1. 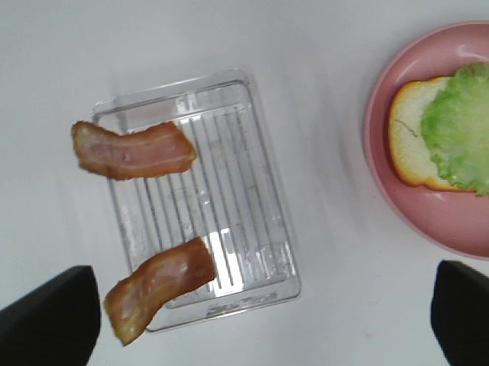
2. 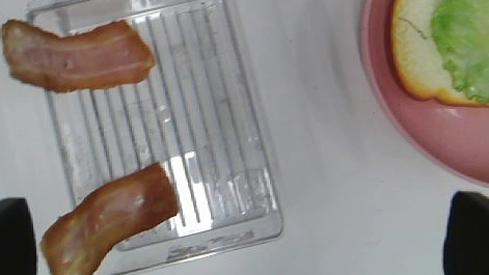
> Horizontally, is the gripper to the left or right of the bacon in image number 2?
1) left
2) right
2
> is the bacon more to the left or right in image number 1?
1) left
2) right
1
